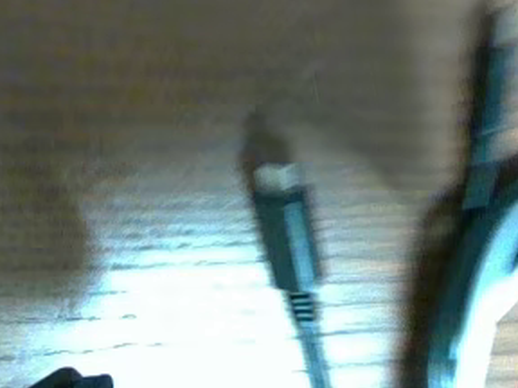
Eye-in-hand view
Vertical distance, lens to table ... 11.1 cm
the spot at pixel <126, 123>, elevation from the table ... 0.0 cm
